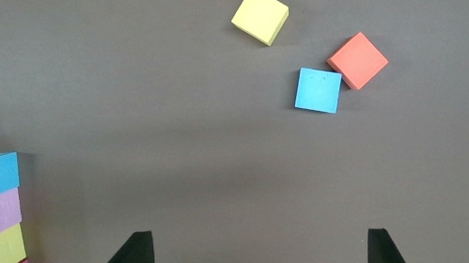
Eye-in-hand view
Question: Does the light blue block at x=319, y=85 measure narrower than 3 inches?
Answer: yes

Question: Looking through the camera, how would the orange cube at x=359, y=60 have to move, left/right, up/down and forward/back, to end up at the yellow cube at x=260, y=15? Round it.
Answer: left 6 inches, up 3 inches, back 0 inches

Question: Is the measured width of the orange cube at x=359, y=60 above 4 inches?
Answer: no

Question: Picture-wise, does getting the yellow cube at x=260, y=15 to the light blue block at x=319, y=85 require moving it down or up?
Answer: down

